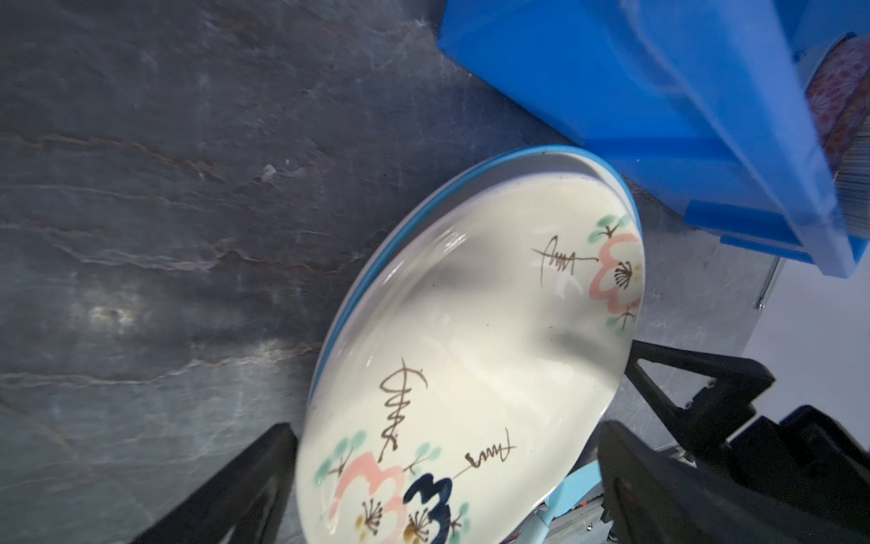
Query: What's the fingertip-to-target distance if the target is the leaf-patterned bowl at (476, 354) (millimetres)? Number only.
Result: 59
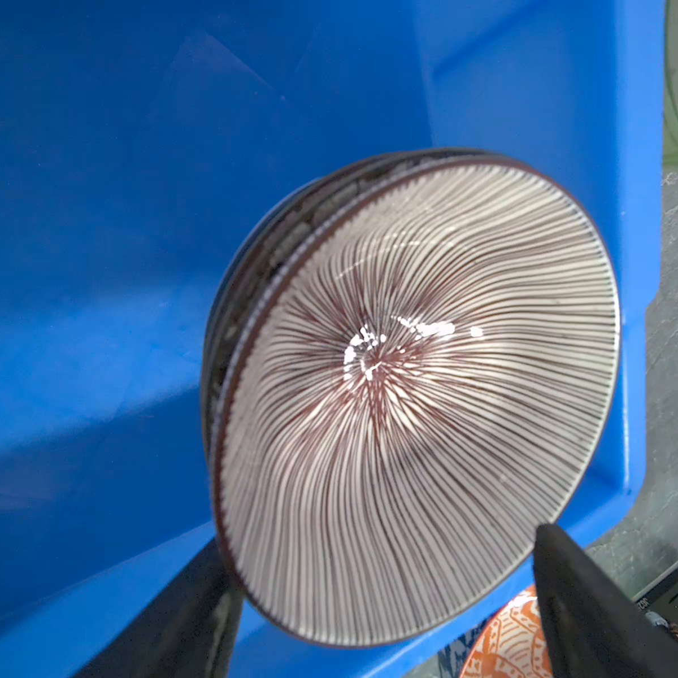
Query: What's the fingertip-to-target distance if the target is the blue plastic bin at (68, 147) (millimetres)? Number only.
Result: 159
